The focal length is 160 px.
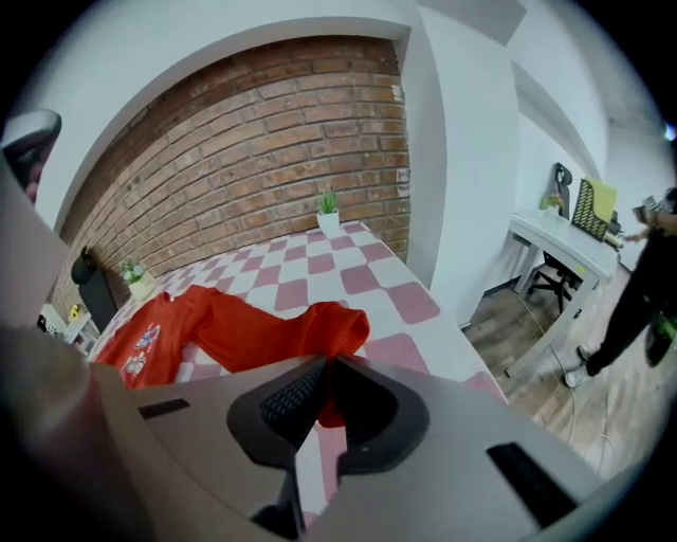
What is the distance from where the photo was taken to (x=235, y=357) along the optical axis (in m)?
0.199

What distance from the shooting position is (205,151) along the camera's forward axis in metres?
0.369

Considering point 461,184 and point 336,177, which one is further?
point 336,177

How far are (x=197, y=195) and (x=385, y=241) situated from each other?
0.779 m

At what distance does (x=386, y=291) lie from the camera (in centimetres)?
26.9

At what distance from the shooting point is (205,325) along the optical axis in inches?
9.62

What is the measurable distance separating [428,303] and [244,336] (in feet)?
0.968

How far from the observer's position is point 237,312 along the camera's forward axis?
0.263 metres

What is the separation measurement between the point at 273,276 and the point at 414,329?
315 millimetres

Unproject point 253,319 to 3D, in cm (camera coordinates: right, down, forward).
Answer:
(-13.5, 7.1, 24.6)

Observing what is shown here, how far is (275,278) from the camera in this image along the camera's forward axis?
36.0 cm

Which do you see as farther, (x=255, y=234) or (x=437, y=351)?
(x=255, y=234)

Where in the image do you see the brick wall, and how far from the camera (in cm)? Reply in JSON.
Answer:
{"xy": [264, 139], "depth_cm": 39.6}

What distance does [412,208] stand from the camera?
0.582 meters

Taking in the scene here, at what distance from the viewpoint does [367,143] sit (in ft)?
1.469

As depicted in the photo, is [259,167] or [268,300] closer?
[268,300]

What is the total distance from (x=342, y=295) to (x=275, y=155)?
50.3 centimetres

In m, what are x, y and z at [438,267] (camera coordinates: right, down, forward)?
(0.392, -0.035, 0.538)
